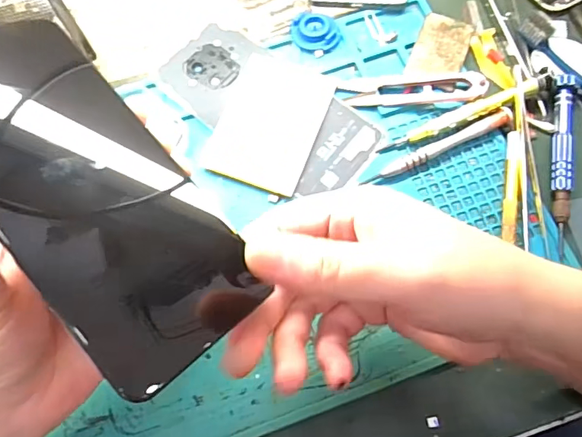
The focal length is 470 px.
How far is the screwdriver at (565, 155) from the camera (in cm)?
29.8
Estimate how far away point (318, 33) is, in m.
0.339
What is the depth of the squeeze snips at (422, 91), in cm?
32.1
